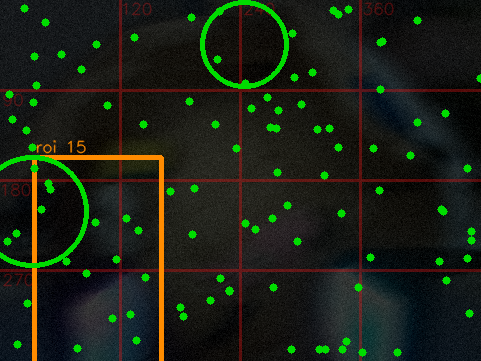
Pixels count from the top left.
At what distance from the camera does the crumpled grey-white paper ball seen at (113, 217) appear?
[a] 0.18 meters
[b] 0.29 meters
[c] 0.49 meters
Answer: [a]
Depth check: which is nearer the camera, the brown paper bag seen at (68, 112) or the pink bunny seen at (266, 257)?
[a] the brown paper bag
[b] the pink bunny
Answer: [a]
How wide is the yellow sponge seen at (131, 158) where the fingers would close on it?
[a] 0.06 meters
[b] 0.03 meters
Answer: [b]
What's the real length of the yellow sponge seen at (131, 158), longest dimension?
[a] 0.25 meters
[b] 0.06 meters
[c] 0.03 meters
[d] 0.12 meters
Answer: [b]
